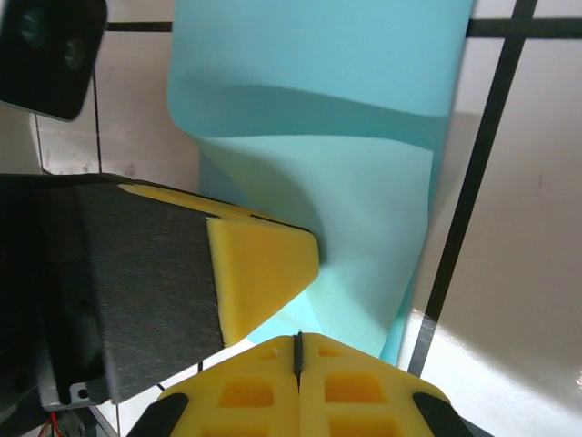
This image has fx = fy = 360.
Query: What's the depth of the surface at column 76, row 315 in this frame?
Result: 9.9 centimetres
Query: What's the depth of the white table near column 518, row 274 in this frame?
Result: 8.5 centimetres
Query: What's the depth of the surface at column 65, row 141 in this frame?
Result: 23.9 centimetres
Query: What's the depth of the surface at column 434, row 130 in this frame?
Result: 9.1 centimetres
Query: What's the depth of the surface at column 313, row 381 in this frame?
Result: 6.7 centimetres
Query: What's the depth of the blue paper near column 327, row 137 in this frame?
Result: 11.1 centimetres
